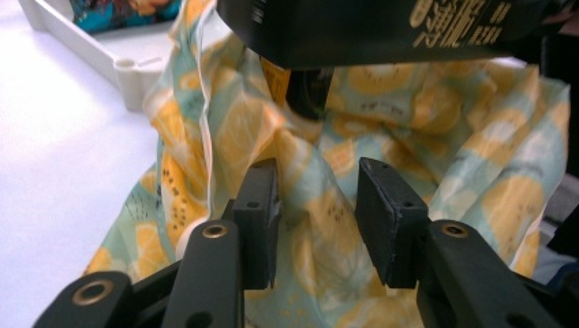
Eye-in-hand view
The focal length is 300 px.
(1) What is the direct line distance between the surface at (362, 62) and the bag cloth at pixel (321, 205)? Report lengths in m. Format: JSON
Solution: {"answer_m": 0.046}
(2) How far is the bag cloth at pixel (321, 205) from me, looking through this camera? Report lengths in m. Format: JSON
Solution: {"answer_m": 0.094}
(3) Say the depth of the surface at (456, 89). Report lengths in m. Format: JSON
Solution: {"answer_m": 0.216}
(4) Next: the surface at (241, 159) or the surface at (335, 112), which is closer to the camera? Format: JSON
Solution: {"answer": "surface at (241, 159)"}
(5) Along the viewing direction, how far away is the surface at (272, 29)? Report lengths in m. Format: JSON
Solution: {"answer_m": 0.079}
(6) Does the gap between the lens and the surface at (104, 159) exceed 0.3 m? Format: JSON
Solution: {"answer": false}
